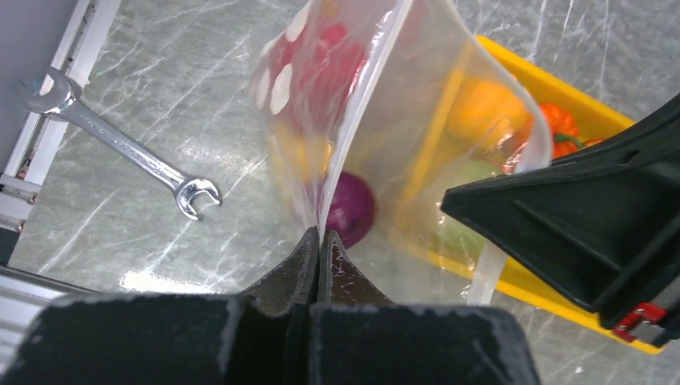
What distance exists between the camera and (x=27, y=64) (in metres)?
0.34

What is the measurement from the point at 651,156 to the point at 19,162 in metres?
0.50

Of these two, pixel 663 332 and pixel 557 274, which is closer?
pixel 663 332

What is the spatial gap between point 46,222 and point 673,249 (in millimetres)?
467

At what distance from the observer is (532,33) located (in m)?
0.45

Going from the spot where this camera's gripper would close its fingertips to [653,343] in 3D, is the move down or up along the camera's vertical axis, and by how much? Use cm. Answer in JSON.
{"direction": "down", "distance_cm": 3.7}

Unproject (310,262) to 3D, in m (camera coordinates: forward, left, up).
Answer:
(0.101, 0.008, -0.020)

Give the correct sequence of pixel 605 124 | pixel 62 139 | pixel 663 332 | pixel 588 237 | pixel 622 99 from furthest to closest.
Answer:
pixel 622 99 → pixel 605 124 → pixel 62 139 → pixel 588 237 → pixel 663 332

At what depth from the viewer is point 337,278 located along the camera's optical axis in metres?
0.09

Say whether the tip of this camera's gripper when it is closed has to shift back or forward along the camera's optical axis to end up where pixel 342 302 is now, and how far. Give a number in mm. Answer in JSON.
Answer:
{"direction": "back", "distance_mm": 75}

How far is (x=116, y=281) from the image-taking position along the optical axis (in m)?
0.35

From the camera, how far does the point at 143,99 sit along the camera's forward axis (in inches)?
14.23

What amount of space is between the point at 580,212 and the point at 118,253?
0.39 m

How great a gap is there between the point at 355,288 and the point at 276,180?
12.38 inches

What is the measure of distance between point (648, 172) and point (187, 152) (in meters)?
0.37

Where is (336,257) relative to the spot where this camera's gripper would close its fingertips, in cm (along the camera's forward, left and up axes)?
(-4.3, -0.5, -0.2)

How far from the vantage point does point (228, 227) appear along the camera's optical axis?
37.6cm

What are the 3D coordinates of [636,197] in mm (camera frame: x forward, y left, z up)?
(132, -115, -1)

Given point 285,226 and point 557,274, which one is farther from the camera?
point 285,226

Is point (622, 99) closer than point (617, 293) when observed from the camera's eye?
No

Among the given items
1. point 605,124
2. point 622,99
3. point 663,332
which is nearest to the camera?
point 663,332

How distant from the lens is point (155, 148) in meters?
0.36

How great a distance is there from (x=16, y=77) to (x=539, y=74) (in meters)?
0.54

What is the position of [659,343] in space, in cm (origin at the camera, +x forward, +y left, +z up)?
(12.5, -11.7, -5.4)

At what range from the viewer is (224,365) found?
1.24 inches

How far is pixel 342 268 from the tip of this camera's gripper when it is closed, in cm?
5.2

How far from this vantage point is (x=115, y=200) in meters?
0.35
